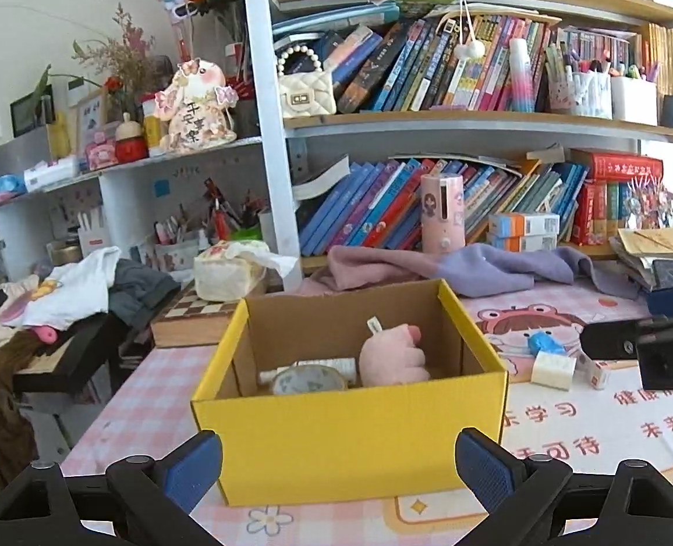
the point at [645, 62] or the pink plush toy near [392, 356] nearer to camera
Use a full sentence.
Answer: Between the point at [645, 62] and the pink plush toy near [392, 356], the lens is nearest to the pink plush toy near [392, 356].
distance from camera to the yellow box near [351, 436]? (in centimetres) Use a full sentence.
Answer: The distance from the camera to the yellow box near [351, 436] is 31.2cm.
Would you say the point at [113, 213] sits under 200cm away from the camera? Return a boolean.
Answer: true
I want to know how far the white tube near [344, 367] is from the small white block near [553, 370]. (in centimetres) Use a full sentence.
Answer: The segment joining the white tube near [344, 367] and the small white block near [553, 370] has a length of 25.1cm.
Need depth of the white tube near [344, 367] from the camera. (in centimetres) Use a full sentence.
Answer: The white tube near [344, 367] is at a depth of 50.0cm.
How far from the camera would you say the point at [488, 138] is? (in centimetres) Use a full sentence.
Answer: The point at [488, 138] sits 96.8cm from the camera.
